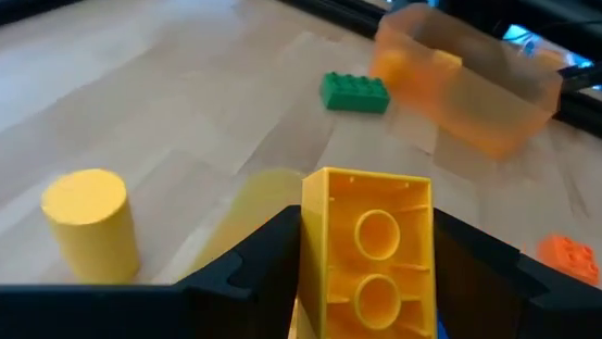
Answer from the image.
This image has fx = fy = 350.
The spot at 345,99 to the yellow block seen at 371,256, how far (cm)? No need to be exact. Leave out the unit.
26
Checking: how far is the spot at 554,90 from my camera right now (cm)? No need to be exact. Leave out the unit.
34
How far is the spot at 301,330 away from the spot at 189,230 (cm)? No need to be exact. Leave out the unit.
14
